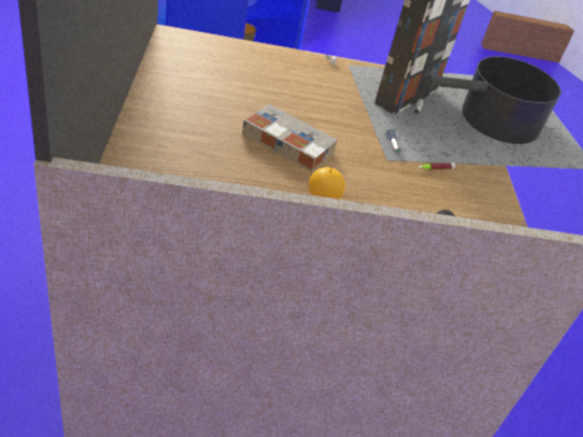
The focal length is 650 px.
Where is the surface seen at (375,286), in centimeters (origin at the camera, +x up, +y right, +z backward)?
(-10.7, 13.3, -102.5)

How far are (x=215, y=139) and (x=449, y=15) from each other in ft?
1.891

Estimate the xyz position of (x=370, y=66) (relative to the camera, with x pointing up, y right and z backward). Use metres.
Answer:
(0.384, 0.199, -1.631)

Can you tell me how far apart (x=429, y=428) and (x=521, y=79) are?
2.794ft

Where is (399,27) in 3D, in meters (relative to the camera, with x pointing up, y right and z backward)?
(0.404, 0.229, -1.364)

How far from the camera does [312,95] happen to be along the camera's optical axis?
4.861 ft

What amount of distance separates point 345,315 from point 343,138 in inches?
17.63

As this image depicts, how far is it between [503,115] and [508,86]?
0.194m

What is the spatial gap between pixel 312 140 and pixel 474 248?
1.475 feet

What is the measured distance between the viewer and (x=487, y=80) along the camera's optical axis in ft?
5.158

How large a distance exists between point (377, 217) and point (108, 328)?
501 mm

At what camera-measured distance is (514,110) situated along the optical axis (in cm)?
141.2

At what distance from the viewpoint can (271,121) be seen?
1.317 metres

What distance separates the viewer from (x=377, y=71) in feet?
5.291

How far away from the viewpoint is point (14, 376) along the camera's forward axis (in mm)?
1854

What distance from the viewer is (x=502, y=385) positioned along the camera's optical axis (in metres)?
1.200

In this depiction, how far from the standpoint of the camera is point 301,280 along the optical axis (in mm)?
1019

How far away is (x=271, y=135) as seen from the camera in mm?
1282
